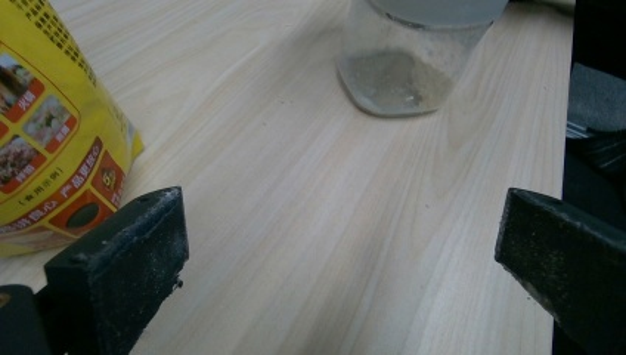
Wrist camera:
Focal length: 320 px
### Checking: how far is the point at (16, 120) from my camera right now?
Its depth is about 9.2 cm.

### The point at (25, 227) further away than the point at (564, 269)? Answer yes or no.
Yes

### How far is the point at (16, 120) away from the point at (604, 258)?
Approximately 14.8 cm.

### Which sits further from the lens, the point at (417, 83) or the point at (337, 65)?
Looks like the point at (337, 65).

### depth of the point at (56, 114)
10.4 cm.

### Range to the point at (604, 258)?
Looks like 6.1 cm.

